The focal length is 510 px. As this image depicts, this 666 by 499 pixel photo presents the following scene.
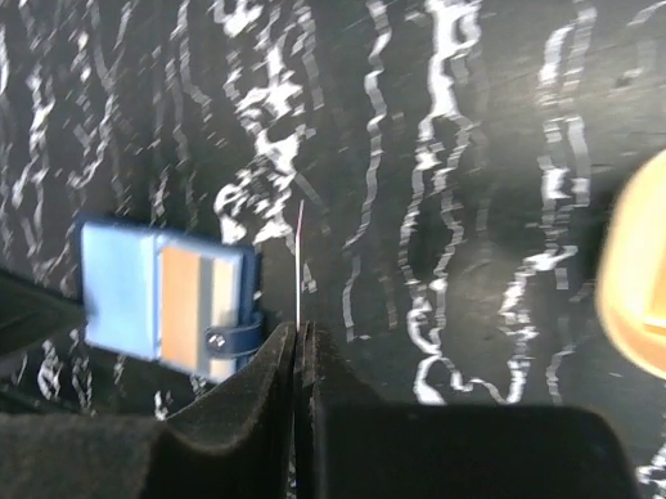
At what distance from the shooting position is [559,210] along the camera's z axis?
0.830ft

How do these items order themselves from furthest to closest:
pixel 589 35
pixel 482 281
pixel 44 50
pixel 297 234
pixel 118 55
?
pixel 44 50 > pixel 118 55 > pixel 297 234 > pixel 482 281 > pixel 589 35

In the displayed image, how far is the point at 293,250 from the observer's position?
1.049 ft

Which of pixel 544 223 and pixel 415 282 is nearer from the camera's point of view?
pixel 544 223

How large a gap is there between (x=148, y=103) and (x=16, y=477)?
35.5cm

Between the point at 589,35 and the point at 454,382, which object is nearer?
the point at 589,35

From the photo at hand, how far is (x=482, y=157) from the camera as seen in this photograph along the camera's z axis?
264 millimetres

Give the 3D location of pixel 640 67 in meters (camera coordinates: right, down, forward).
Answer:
(0.138, -0.081, 0.230)

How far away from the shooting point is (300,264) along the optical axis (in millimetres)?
320

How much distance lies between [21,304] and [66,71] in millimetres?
174

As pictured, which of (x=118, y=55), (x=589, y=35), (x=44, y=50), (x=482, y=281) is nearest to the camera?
(x=589, y=35)

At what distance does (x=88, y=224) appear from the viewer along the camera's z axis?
0.373 m

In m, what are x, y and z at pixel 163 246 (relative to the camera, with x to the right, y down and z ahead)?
(-0.118, -0.002, 0.352)

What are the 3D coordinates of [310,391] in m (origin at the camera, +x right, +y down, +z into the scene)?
(-0.004, 0.025, 0.088)

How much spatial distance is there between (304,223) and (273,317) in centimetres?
6.8

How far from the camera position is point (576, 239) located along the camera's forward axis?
9.91 inches

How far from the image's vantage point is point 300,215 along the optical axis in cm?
31.4

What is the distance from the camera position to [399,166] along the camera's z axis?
0.283m

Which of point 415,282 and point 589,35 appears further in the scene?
point 415,282

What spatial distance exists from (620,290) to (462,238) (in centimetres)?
8.1

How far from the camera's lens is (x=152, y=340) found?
0.371m

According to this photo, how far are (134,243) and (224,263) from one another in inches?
3.12

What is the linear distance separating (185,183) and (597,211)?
25.1 cm
